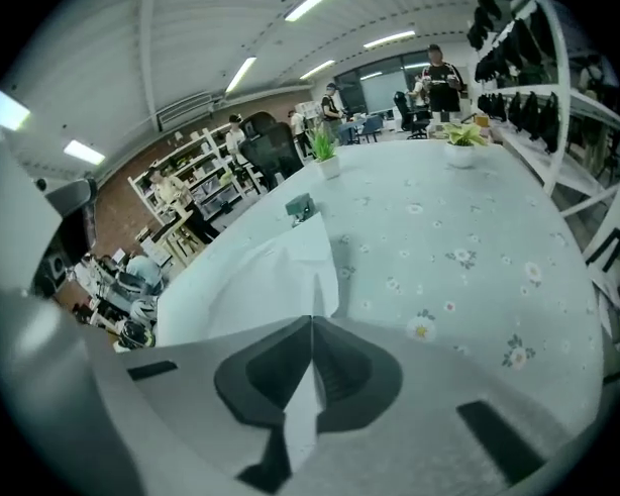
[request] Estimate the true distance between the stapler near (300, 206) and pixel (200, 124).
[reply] approximately 4.96 m
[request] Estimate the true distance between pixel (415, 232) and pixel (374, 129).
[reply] approximately 3.57 m
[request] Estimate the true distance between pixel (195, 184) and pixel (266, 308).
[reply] approximately 4.13 m
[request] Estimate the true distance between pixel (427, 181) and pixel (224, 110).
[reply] approximately 5.34 m
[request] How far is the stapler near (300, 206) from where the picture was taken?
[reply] approximately 0.21 m
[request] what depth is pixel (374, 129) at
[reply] approximately 2.50 m
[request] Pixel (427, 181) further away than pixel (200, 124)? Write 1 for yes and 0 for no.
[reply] 0
